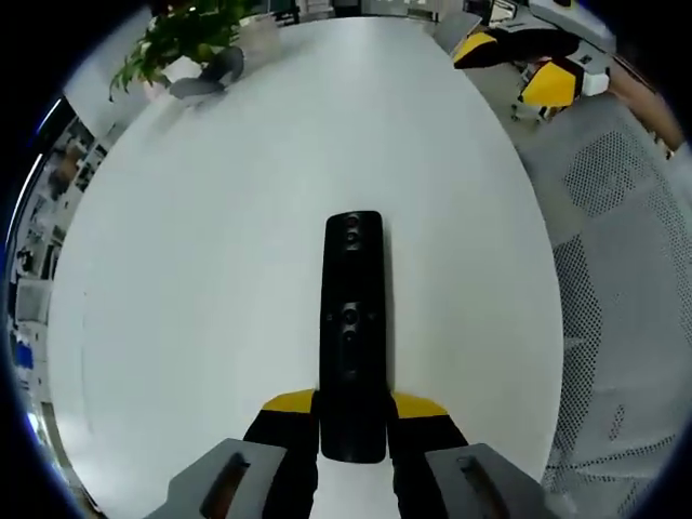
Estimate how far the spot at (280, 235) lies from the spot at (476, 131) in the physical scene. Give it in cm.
23.2
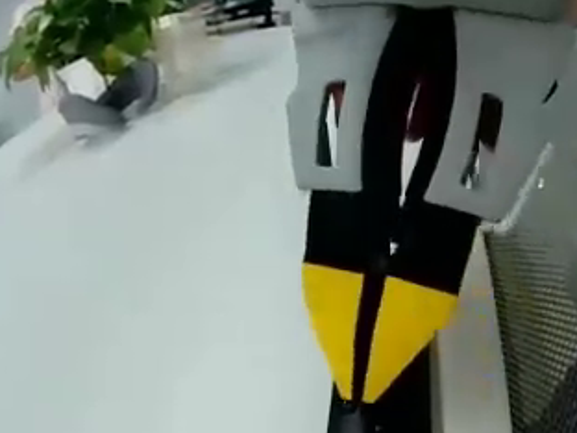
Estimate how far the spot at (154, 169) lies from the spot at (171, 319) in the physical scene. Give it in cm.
21.9
